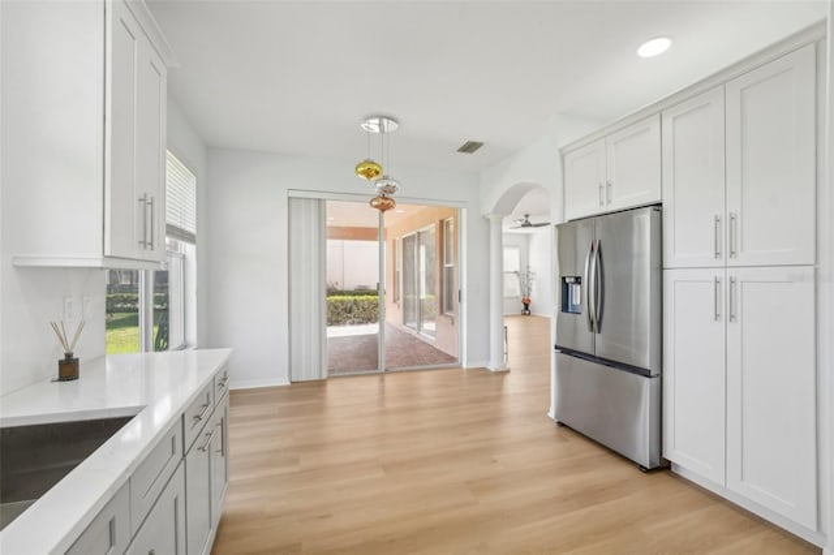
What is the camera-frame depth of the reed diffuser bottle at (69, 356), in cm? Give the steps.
Edges: (62, 322), (63, 381)
True size across the view ≈ 25.6 cm
Size in pixels = sqrt((63 - 62)^2 + (381 - 322)^2) = 59 px
Focal length ≈ 370 px
Distance from the camera = focal length * true size / size in pixels = 370 * 25.6 / 59 = 160.5 cm
